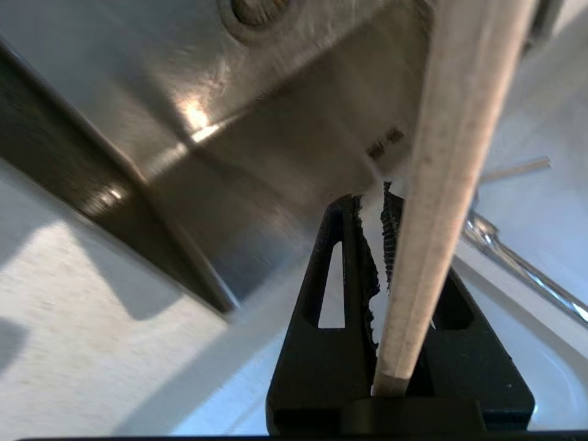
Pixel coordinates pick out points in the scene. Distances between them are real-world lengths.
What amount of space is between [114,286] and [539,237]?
1.494ft

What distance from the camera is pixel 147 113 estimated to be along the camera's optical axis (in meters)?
0.428

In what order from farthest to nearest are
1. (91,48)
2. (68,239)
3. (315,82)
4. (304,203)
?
(315,82)
(304,203)
(91,48)
(68,239)

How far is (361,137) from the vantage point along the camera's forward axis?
45.3 cm

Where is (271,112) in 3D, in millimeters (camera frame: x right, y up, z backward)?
(-28, 134, -493)

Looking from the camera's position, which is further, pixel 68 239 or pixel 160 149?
pixel 160 149

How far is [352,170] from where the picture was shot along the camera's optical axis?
0.436m

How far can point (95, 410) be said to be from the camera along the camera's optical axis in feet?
1.011

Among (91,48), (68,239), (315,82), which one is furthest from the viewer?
(315,82)

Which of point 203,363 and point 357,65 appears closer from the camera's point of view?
point 203,363

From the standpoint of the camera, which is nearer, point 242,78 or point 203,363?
point 203,363

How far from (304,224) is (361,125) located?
14.0 centimetres

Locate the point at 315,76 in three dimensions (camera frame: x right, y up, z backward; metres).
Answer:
(0.027, 0.183, -0.503)

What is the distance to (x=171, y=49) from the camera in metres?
0.405

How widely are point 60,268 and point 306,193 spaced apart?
0.872 feet

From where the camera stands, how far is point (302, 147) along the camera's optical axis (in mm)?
463

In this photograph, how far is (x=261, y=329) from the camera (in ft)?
1.369

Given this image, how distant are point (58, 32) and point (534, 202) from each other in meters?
0.530

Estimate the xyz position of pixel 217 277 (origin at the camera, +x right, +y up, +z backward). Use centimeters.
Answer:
(-7.6, -5.7, -40.6)

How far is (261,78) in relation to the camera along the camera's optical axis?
49.2 centimetres

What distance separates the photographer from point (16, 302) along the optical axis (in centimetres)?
20.4

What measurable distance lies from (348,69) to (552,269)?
34.8cm

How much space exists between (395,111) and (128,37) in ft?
0.935
